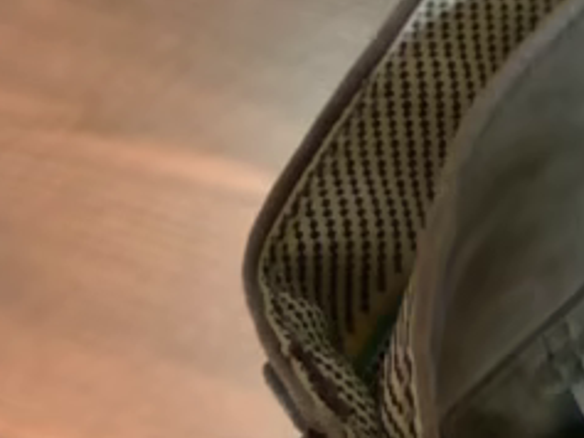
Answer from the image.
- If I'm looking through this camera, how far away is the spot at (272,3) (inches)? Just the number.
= 9.6
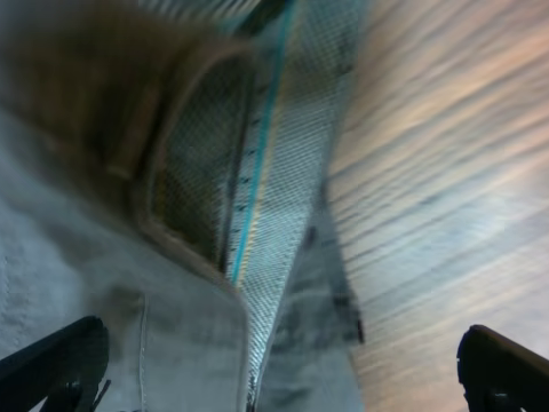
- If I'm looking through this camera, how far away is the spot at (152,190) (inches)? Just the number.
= 5.7
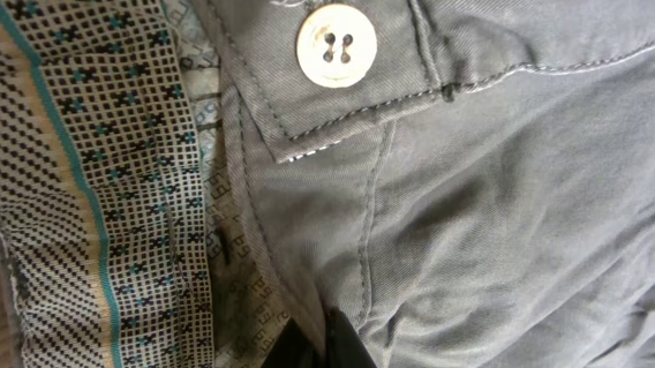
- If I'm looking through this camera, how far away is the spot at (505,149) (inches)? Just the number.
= 4.8
